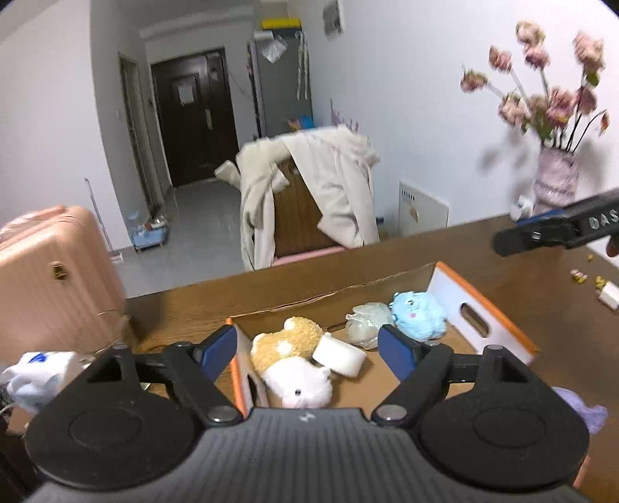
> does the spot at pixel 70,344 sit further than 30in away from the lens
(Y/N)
N
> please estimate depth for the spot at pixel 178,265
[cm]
about 213.9cm
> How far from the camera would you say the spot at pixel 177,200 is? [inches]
about 144.4in
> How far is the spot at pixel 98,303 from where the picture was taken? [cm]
about 34.7cm
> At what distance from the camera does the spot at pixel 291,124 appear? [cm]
about 236.0cm
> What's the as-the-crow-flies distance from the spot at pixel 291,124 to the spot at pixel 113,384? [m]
about 2.602m
